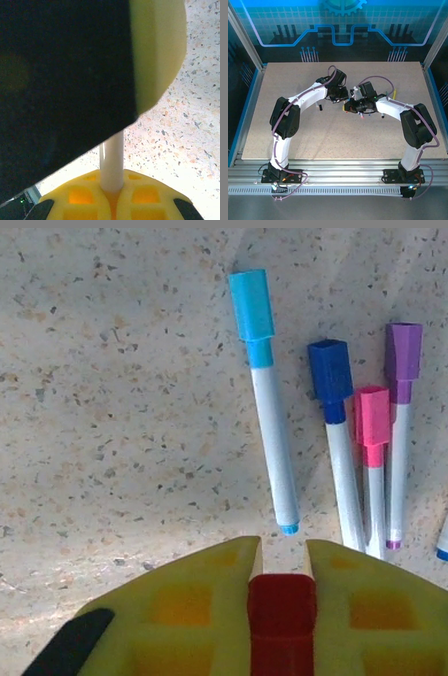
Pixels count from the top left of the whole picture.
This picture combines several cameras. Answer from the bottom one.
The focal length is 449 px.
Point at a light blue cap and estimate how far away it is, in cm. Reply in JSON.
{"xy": [252, 302], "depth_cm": 15.6}
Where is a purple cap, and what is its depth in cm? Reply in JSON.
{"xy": [403, 351], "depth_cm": 19.0}
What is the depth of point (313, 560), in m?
0.080
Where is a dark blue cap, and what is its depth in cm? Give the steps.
Position in the image: (330, 370)
Opposite edges: (327, 339), (336, 422)
Span in pixels = sqrt((336 - 327)^2 + (422 - 339)^2) = 83 px
True span: about 3.4 cm
Distance from the camera = focal length * true span / span in pixels = 449 * 3.4 / 83 = 18.4 cm
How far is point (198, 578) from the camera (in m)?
0.072
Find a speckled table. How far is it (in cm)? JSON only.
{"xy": [69, 354], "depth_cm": 14.5}
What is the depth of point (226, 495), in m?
0.179
